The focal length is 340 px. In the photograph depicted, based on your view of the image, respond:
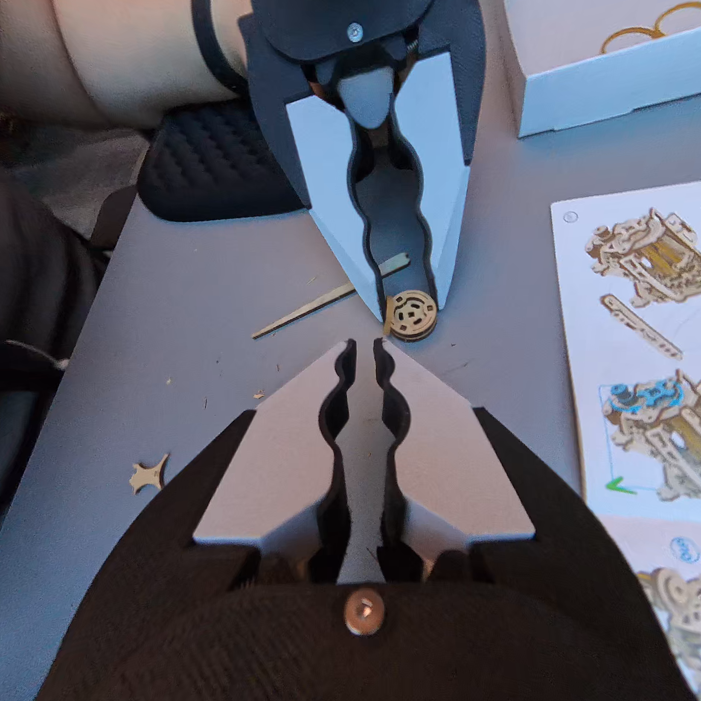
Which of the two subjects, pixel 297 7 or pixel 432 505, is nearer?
pixel 432 505

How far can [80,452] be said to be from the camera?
9.01 inches

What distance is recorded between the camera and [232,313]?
230 millimetres

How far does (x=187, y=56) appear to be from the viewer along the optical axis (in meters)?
0.261

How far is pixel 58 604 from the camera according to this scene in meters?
0.193

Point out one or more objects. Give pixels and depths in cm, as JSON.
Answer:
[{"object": "wheel", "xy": [412, 315], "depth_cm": 18.4}, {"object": "white box", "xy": [626, 74], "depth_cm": 17.0}]

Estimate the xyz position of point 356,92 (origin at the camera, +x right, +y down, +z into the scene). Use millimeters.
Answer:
(4, -116, 165)

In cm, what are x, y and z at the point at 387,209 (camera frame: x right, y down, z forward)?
(2.4, -8.6, 21.9)

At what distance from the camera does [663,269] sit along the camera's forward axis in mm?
151

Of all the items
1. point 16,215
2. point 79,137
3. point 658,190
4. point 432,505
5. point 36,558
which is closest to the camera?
point 432,505

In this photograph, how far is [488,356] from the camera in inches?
6.46

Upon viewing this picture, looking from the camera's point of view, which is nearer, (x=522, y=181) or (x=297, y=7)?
(x=297, y=7)

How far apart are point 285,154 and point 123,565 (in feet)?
0.515

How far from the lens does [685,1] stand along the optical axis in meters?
0.199

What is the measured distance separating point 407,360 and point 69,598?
233 mm

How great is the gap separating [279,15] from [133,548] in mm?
180

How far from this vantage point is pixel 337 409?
10.3 cm

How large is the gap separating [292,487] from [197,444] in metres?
0.152
